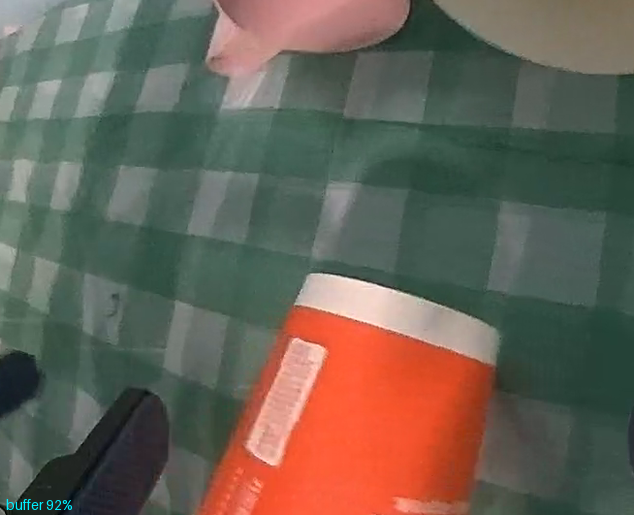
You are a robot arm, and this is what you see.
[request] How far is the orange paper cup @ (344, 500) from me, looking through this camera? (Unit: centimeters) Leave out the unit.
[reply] 12.4
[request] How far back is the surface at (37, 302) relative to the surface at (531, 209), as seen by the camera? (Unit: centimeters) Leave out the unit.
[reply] 15.3
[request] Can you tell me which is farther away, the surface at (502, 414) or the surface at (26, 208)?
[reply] surface at (26, 208)
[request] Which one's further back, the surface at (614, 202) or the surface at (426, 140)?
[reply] surface at (426, 140)
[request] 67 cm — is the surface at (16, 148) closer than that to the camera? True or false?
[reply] True
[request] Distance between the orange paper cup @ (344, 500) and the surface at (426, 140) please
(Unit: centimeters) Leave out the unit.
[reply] 13.1
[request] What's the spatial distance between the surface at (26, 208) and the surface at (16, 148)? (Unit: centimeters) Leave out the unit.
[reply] 6.0
